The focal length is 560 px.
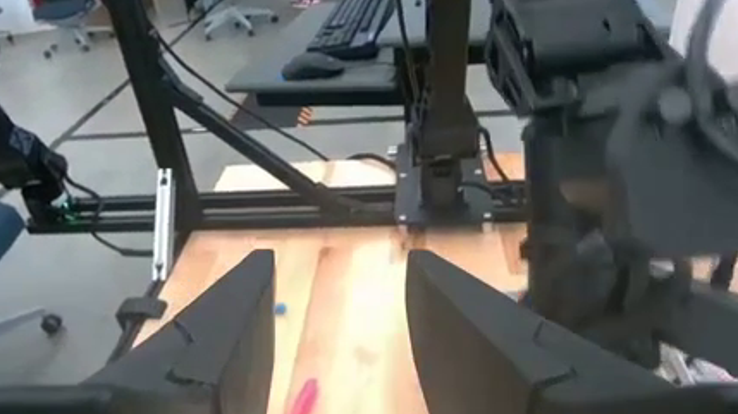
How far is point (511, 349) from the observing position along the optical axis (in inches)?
2.79

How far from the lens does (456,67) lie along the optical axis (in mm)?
610

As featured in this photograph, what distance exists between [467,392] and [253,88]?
1.083 metres

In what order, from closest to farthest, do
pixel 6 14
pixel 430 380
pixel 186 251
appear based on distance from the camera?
pixel 430 380, pixel 186 251, pixel 6 14

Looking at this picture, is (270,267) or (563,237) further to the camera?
(563,237)

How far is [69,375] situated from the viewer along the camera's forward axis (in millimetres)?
1658

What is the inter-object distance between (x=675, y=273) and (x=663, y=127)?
98 mm

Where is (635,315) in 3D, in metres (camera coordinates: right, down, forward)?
(0.132, 0.054, 0.302)

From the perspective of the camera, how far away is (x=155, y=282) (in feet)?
2.344

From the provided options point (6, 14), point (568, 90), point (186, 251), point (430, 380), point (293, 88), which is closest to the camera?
point (430, 380)

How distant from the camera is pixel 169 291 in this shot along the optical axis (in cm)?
70.1

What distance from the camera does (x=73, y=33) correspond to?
507.1 centimetres

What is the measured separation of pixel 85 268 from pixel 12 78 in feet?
10.143

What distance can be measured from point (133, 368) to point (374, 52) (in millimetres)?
1140

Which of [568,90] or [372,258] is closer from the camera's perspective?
[568,90]

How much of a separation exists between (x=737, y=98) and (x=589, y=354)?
0.209 meters

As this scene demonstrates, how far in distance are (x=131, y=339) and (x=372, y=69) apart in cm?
69.5

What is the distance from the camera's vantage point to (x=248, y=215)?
81.2 centimetres

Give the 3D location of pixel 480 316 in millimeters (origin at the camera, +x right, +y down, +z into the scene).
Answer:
(15, 15, 79)

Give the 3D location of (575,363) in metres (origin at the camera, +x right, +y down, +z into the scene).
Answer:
(0.023, 0.018, 0.067)

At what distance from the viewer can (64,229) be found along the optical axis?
2.744 ft

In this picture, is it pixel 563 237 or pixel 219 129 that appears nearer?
pixel 563 237

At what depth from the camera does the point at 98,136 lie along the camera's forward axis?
311.2 centimetres
